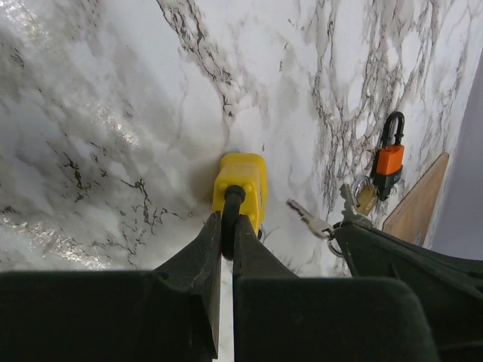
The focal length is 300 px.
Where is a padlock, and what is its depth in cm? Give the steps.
Location: (386, 177)
Edges: (383, 200), (398, 111)
Size in the image = √((398 − 383)² + (200 − 111)²) = 90 px
True size ≈ 11.2 cm
Distance = focal length × true size / size in the image = 300 × 11.2 / 90 = 37.3 cm
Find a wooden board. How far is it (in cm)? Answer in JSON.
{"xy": [408, 222], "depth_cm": 52.7}
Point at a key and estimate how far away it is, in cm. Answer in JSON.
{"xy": [319, 228], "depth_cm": 20.3}
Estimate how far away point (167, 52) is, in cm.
13.6
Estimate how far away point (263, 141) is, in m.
0.204
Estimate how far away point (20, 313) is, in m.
0.031
